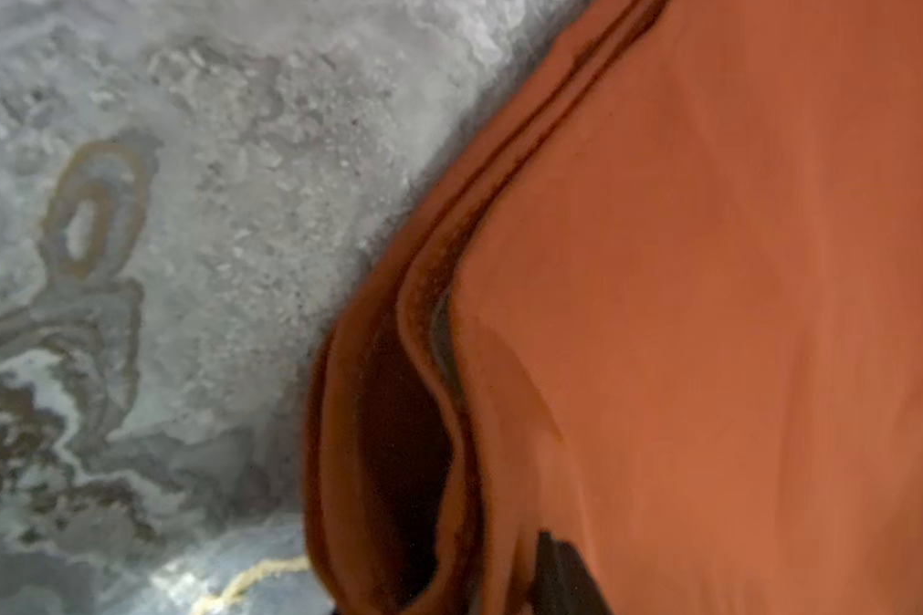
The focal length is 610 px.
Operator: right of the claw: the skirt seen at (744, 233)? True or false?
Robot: True.
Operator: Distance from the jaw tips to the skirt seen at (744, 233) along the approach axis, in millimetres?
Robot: 70 mm.
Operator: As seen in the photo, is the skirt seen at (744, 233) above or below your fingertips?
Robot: Above.
